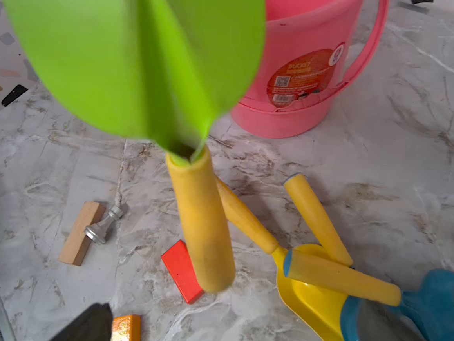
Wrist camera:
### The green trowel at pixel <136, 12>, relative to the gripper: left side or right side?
Left

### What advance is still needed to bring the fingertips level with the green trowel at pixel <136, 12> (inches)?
~0.3 inches

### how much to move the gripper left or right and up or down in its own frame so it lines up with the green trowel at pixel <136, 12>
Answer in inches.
Left by 1.0 inches, up by 3.5 inches

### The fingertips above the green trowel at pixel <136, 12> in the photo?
No

